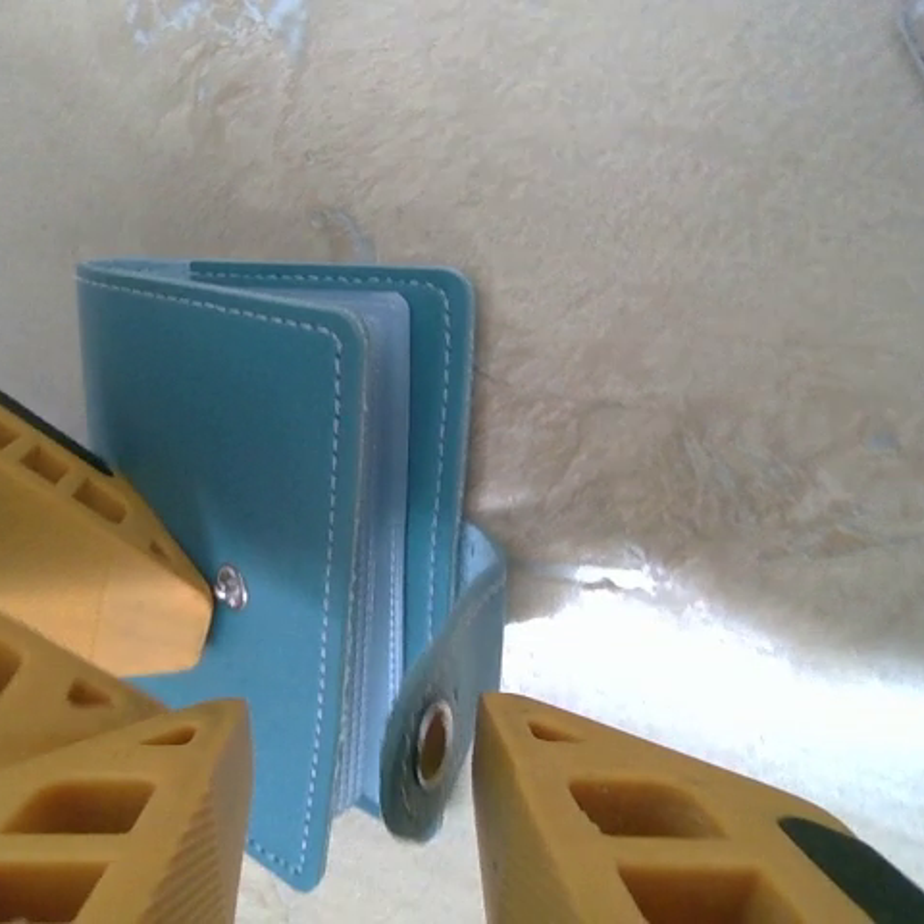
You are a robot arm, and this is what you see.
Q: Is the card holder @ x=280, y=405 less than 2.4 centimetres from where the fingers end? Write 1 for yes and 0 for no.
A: 0
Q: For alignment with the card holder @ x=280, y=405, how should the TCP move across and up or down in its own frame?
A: 1.3 centimetres left; 2.7 centimetres up
